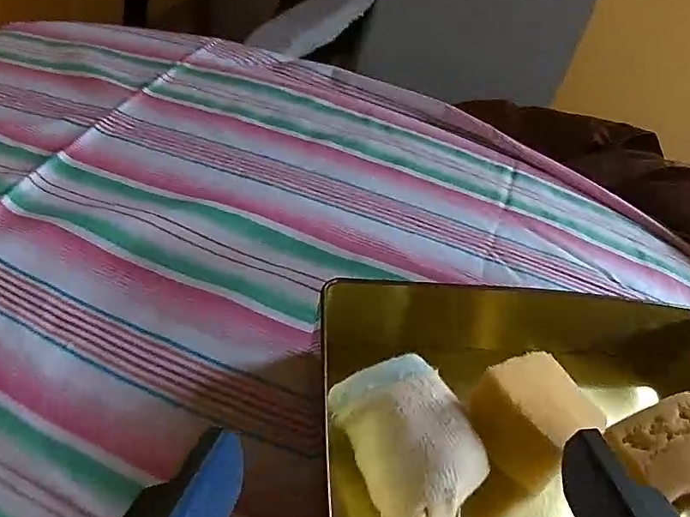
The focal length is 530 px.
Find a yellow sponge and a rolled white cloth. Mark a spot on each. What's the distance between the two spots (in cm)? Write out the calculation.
Yellow sponge: at (537, 409), depth: about 22.3 cm
Rolled white cloth: at (412, 452), depth: about 21.0 cm
Difference in the image plane: about 5.7 cm
Depth difference = 22.3 - 21.0 = 1.3 cm
Straight-line distance = sqrt(difference in the image plane^2 + depth difference^2) = sqrt(5.7^2 + 1.3^2) = 5.8 cm
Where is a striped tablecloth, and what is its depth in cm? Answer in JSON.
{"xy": [61, 225], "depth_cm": 28.5}
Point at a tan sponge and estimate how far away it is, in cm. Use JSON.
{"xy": [678, 443], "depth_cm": 25.5}
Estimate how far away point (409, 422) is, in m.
0.217
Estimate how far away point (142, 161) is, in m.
0.346
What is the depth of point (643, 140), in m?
0.590
